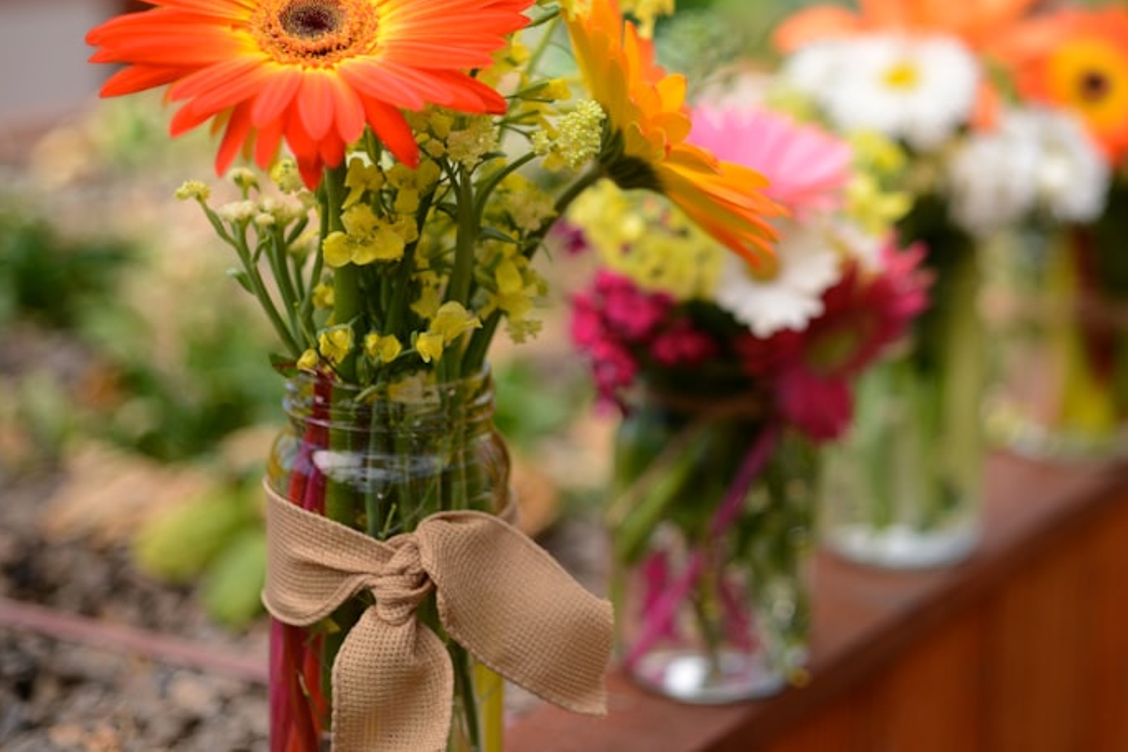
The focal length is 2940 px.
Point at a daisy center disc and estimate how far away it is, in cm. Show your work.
Location: (315, 23)
Opposite edges: (251, 23), (376, 23)
Apparent size = 376 - 251 = 125 px
True size: about 3.0 cm
Depth = focal length * true size / apparent size = 2940 * 3.0 / 125 = 70.6 cm
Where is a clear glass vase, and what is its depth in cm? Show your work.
Location: (917, 431)
Opposite edges: (881, 566), (967, 236)
Apparent size = sqrt((967 - 881)^2 + (566 - 236)^2) = 341 px
True size: about 12.2 cm
Depth = focal length * true size / apparent size = 2940 * 12.2 / 341 = 105.2 cm
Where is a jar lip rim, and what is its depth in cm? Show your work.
Location: (398, 394)
Opposite edges: (284, 391), (493, 398)
Apparent size = sqrt((493 - 284)^2 + (398 - 391)^2) = 209 px
True size: about 5.3 cm
Depth = focal length * true size / apparent size = 2940 * 5.3 / 209 = 74.6 cm
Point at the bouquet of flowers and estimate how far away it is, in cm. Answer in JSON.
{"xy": [952, 215], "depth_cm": 104.4}
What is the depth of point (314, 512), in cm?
74.9
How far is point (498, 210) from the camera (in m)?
0.76
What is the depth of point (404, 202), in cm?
72.2
